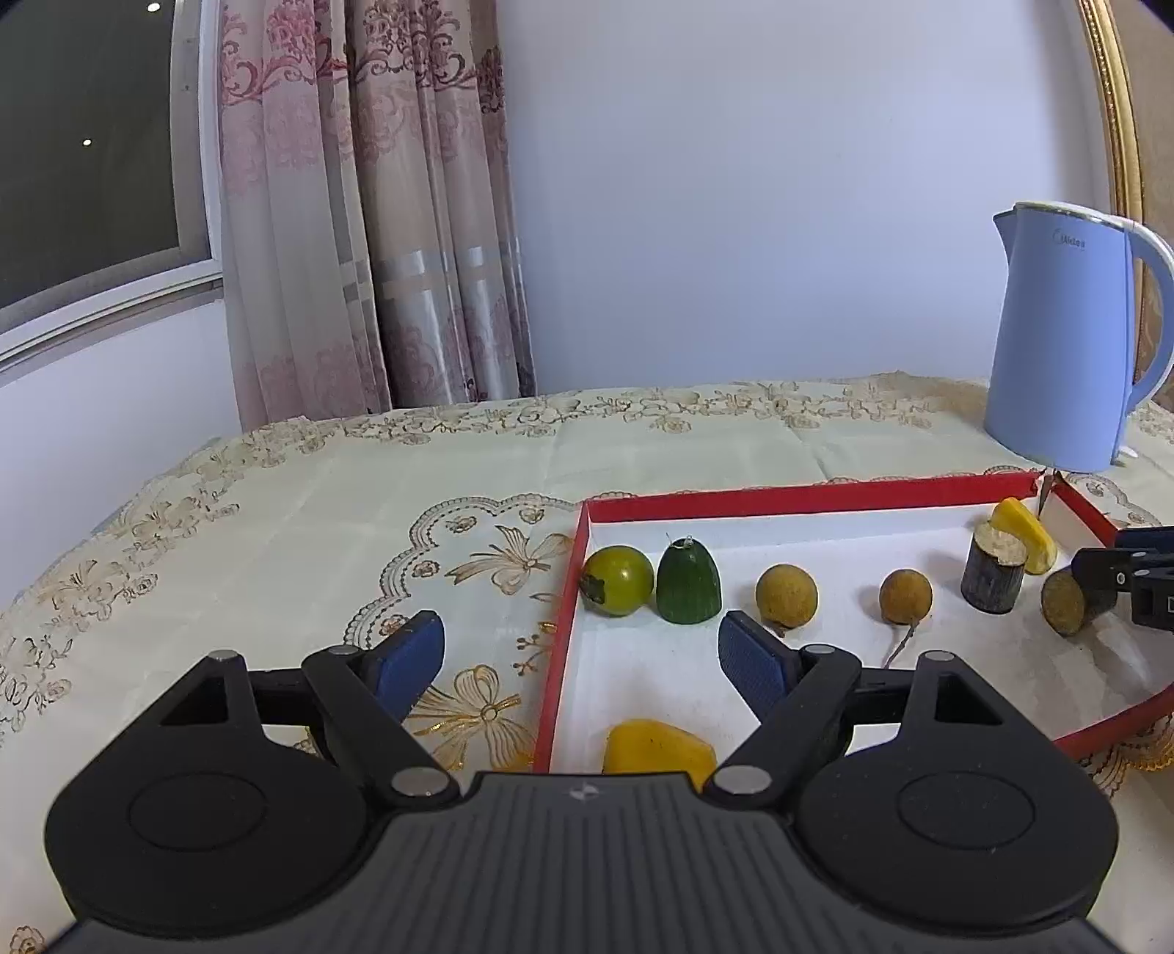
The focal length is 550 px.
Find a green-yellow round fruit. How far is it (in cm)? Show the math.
Position in the image: (617, 581)
Opposite edges: (583, 566), (651, 592)
Apparent size = sqrt((651 - 583)^2 + (592 - 566)^2) = 73 px
True size ≈ 3.5 cm
Depth = focal length * true size / apparent size = 550 * 3.5 / 73 = 26.4 cm
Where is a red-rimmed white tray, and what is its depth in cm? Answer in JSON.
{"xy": [596, 660], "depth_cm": 24.1}
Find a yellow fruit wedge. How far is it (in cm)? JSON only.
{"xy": [1012, 518], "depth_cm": 25.2}
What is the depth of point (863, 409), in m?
0.499
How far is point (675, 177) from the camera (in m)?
1.043
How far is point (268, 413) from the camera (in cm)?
78.6
